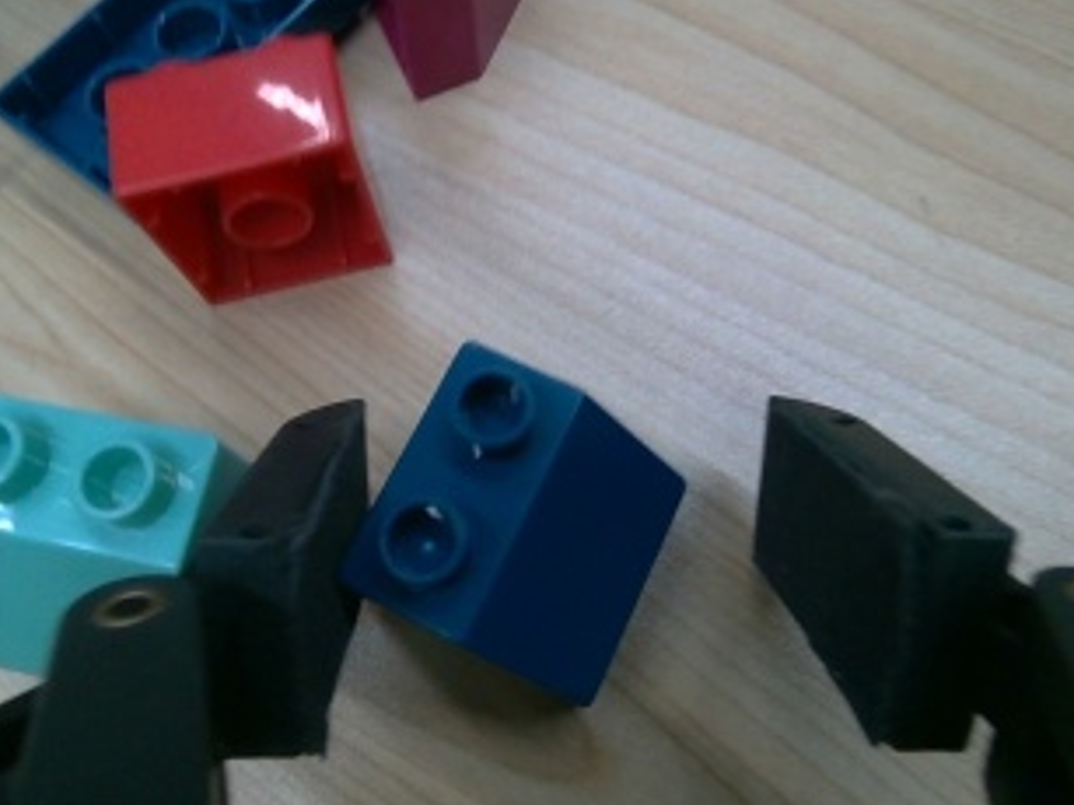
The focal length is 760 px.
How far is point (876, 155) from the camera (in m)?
0.129
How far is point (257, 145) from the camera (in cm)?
9.8
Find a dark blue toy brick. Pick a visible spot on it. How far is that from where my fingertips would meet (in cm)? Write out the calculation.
Where the fingertips would meet: pixel (559, 444), depth ≈ 11.2 cm
Dark blue toy brick: pixel (519, 523), depth ≈ 8.8 cm
Ahead = object depth − fingertip depth = 8.8 − 11.2 = -2.4 cm
Right of the fingertips ≈ -0.6 cm
Down from the fingertips ≈ 0.8 cm
Straight-line distance = √(ahead² + right² + down²) = √((-2.4)² + (-0.6)² + 0.8²) = 2.6 cm
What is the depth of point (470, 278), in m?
0.125
